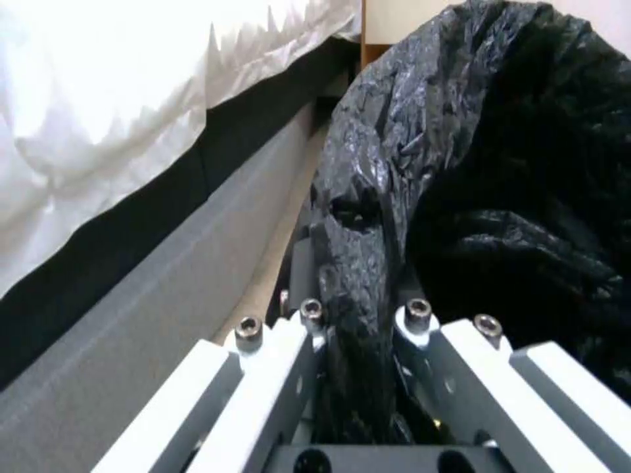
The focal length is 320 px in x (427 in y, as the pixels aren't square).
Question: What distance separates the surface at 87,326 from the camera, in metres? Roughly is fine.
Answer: 0.38 m

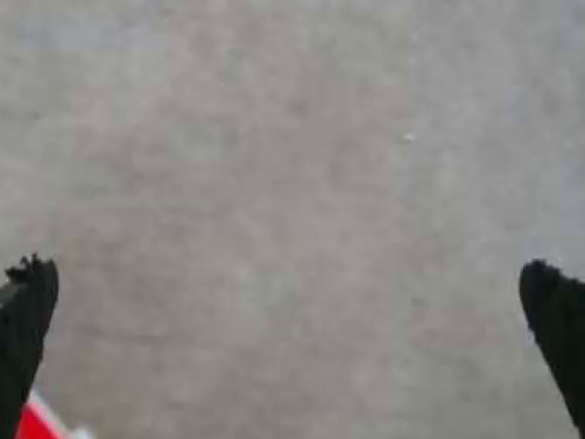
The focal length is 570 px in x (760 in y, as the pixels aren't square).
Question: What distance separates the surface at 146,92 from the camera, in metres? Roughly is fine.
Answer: 0.25 m

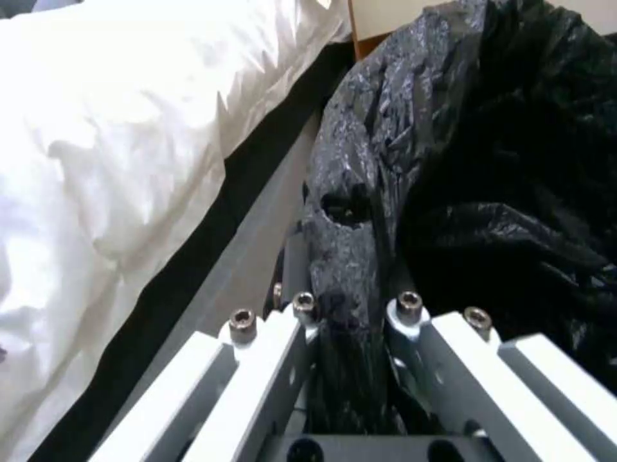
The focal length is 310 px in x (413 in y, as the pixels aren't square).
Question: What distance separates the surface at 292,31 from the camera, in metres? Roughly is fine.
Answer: 0.74 m

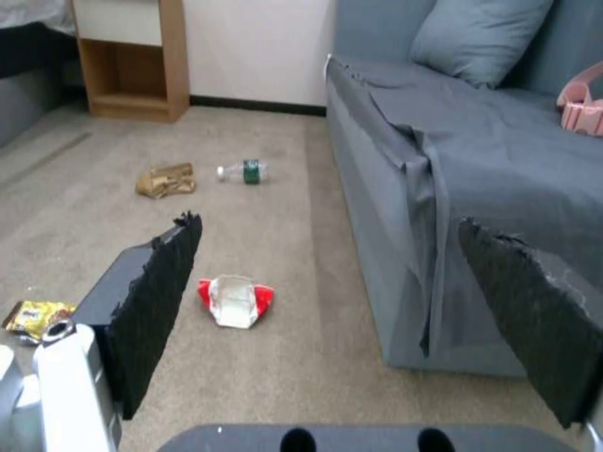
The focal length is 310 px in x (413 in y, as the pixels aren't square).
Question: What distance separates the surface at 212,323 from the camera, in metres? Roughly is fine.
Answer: 0.61 m

